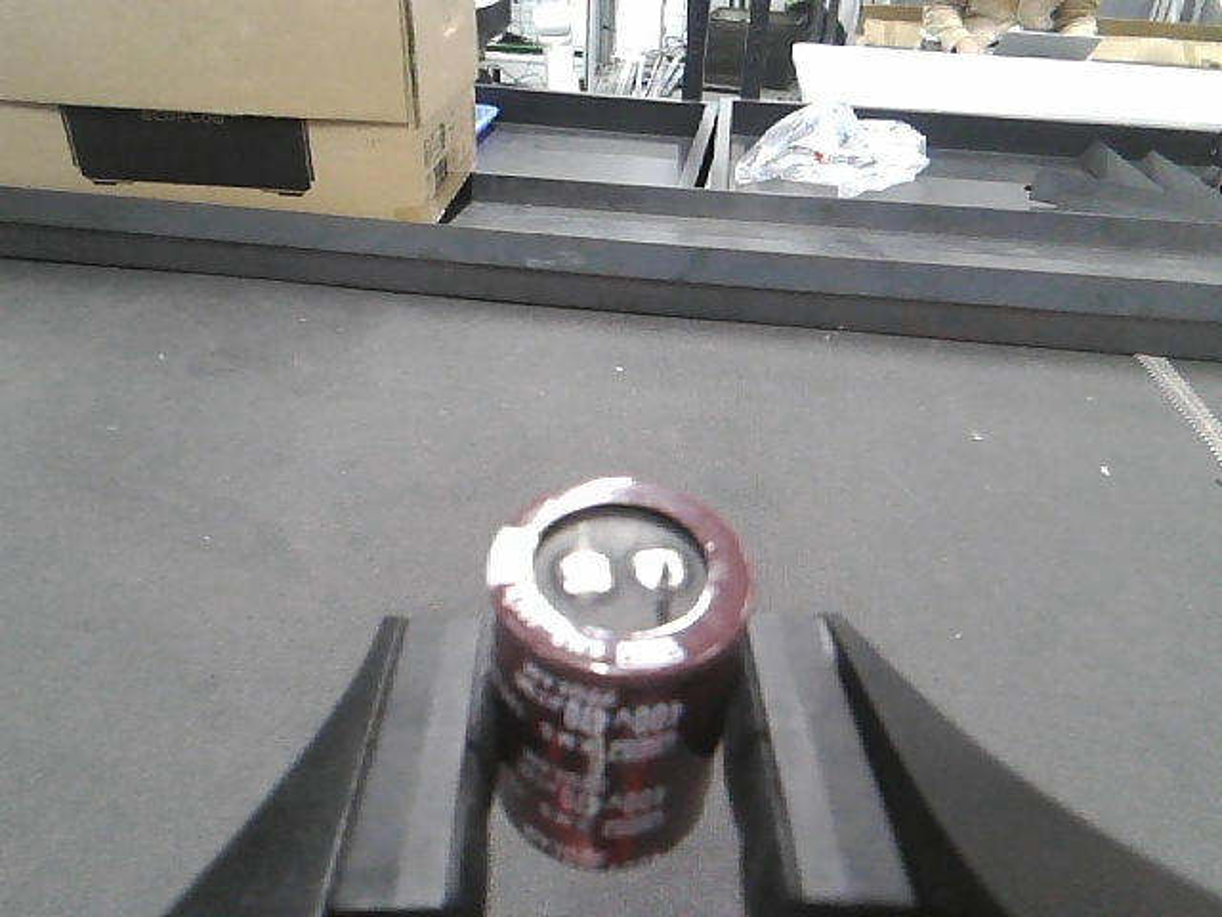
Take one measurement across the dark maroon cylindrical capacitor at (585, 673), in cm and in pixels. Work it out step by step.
Real span ≈ 2.7 cm
Edges: (495, 679), (739, 664)
Span in the image = √((739 − 495)² + (679 − 664)²) = 244 px
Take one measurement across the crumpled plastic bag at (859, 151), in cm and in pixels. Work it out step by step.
Real span ≈ 29.0 cm
Edges: (756, 140), (929, 159)
Span in the image = √((929 − 756)² + (159 − 140)²) = 174 px
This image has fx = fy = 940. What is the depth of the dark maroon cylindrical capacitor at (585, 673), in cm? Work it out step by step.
Depth = focal length × real span / span in the image = 940 × 2.7 / 244 = 10.4 cm
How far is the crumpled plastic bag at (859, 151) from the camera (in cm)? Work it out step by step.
Depth = focal length × real span / span in the image = 940 × 29.0 / 174 = 156.7 cm
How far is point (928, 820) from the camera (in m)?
0.08
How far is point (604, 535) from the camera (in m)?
0.12
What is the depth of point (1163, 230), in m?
1.12
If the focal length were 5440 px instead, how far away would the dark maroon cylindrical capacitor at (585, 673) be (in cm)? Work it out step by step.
Depth = focal length × real span / span in the image = 5440 × 2.7 / 244 = 60.2 cm
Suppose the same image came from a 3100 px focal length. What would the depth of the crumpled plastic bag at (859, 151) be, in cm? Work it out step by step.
Depth = focal length × real span / span in the image = 3100 × 29.0 / 174 = 516.7 cm
